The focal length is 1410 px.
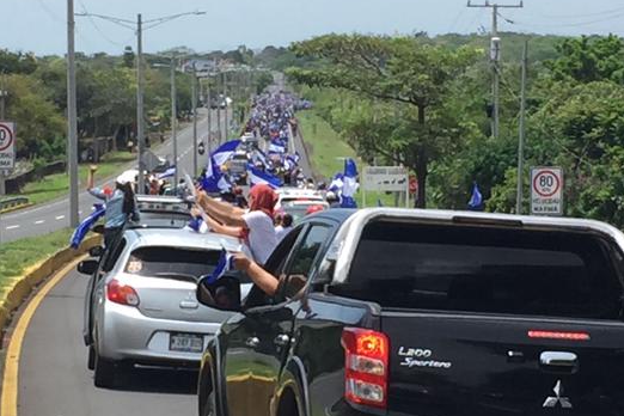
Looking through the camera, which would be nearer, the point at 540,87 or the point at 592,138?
the point at 592,138

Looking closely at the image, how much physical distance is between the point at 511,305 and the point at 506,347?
98cm

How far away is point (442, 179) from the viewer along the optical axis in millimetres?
60653

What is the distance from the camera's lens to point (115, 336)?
42.5ft

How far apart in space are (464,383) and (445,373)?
0.09 meters

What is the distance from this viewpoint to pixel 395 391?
5.61 meters

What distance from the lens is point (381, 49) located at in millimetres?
57060

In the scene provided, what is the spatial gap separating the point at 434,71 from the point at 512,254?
163ft

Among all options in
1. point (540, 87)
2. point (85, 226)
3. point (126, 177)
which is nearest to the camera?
point (126, 177)

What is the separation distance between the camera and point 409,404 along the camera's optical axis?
563 cm

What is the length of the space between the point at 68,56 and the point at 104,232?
57.8 ft

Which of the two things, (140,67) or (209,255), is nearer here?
(209,255)

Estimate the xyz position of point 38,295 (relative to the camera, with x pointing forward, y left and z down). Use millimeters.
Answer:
(23122, 4495, 1446)

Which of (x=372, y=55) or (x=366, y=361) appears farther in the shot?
(x=372, y=55)

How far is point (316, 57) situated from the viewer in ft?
192

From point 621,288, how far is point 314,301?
1535mm

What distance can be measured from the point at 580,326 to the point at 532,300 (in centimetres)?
92

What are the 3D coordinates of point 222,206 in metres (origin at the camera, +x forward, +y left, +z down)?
(14.93, 0.94, -0.02)

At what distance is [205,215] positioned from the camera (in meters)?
15.2

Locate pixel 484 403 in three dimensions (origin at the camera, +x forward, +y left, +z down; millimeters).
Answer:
(5657, -692, 784)

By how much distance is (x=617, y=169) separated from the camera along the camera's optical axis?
49.6 m

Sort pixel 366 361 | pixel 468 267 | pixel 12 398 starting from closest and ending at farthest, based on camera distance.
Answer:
pixel 366 361 → pixel 468 267 → pixel 12 398

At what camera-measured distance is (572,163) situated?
178 ft
